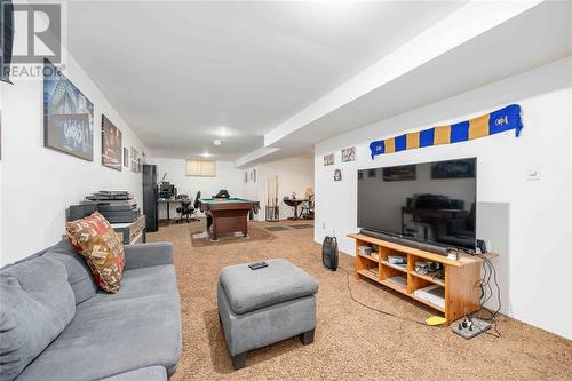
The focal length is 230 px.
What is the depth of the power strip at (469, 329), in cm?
190.0
